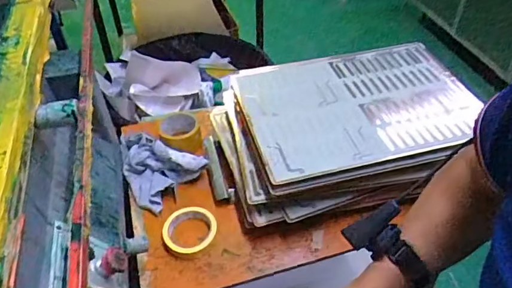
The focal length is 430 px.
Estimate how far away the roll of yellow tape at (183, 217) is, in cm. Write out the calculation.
Edge pixels: (161, 230), (217, 230)
Actual size ≈ 10.1 cm
Size in the image = 217 - 161 = 56 px
Distance from the camera = focal length × actual size / size in the image = 430 × 10.1 / 56 = 77.6 cm
